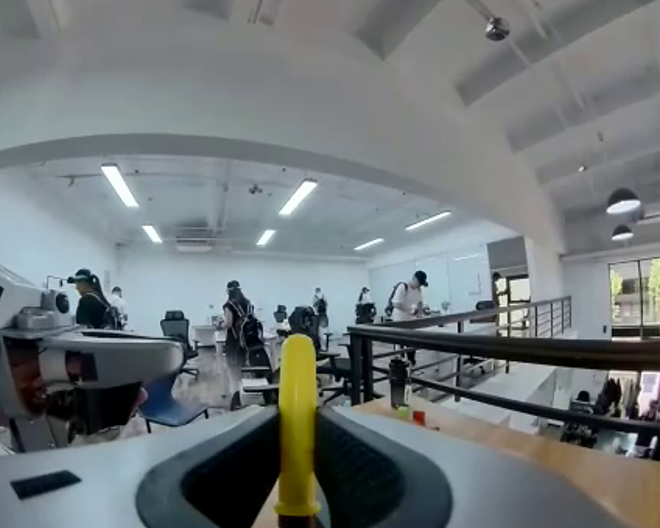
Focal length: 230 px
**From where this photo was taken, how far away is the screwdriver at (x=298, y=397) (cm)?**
10.0 centimeters.

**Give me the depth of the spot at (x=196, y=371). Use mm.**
3352 millimeters.

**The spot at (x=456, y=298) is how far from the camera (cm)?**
496.7 centimeters.

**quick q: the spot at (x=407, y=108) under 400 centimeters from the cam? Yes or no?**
Yes.

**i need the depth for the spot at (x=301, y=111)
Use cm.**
154.7 centimeters.

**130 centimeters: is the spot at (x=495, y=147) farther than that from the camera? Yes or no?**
Yes.

